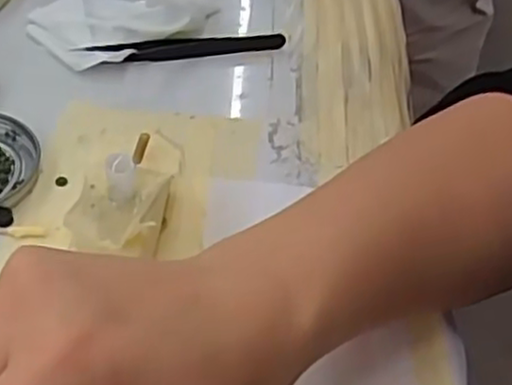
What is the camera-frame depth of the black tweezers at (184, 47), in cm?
44.5
